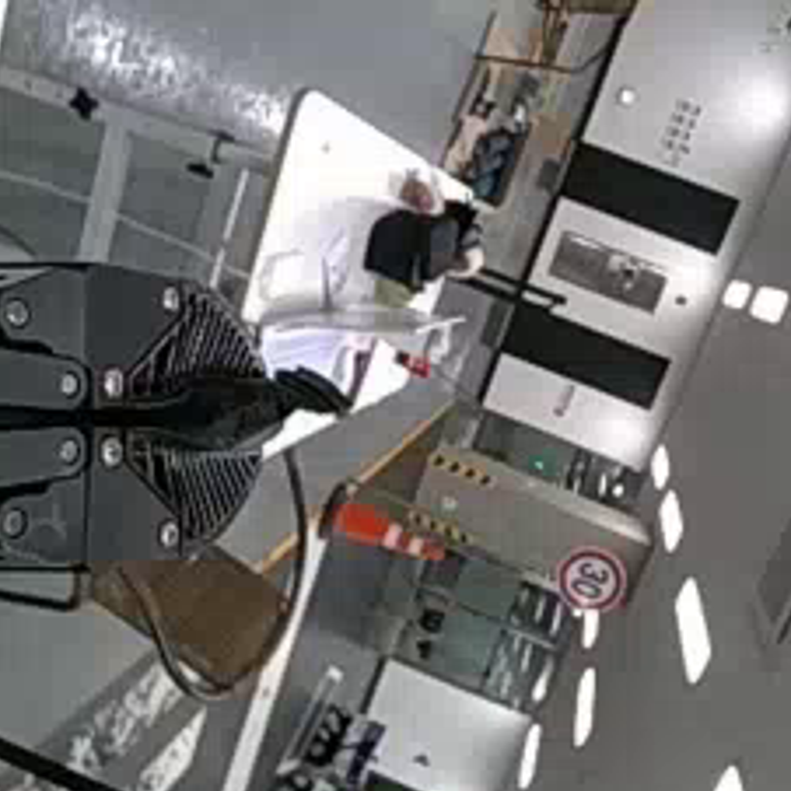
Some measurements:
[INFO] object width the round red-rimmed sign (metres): 0.46
